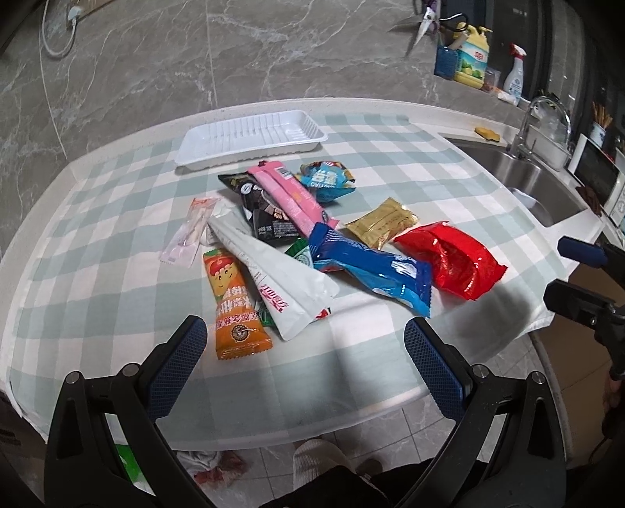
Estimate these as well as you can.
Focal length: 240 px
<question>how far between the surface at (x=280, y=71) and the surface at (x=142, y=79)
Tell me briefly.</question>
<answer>Just about 36.0 cm.</answer>
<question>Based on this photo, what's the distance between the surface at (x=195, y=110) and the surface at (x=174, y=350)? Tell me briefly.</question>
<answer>Somewhere around 62.4 cm.</answer>
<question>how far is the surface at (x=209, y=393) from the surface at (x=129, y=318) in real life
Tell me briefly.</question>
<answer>The distance is about 11.3 cm.</answer>
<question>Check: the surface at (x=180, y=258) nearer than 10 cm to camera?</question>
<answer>no</answer>
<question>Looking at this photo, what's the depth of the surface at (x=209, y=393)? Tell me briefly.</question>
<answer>Approximately 14.8 cm.</answer>
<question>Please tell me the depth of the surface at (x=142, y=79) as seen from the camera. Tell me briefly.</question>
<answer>Looks like 37.7 cm.</answer>
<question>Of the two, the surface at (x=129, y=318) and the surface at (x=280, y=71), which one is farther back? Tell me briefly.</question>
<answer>The surface at (x=280, y=71), it's more distant.</answer>
